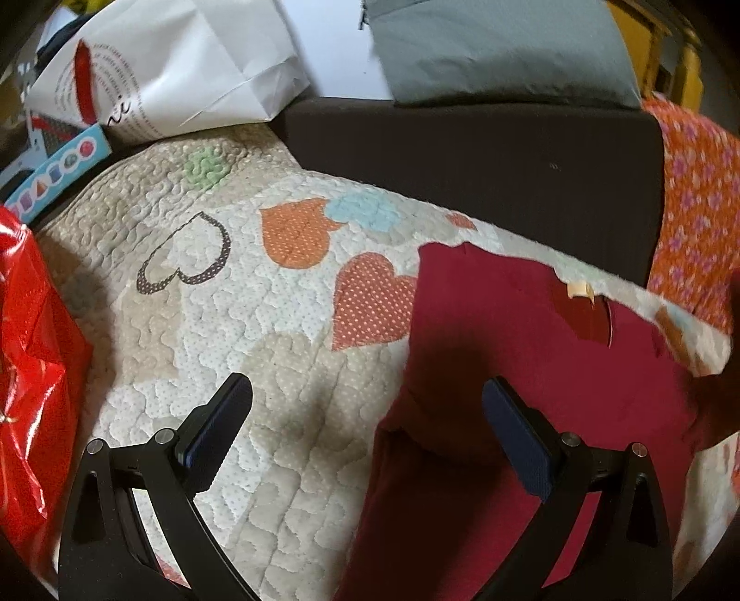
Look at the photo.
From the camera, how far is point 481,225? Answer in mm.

Seen from the camera, point 481,225 lies at a depth of 335 mm.

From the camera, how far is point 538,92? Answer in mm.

Seen from the camera, point 538,92 lies at a depth of 229 mm.

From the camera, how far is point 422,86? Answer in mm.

Seen from the camera, point 422,86 lies at a depth of 282 mm.

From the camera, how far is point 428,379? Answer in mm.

Seen from the camera, point 428,379 lies at a depth of 175 mm.

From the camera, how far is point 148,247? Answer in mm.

Seen from the camera, point 148,247 lies at a depth of 252 mm.

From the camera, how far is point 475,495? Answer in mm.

Seen from the camera, point 475,495 lies at a depth of 143 mm.

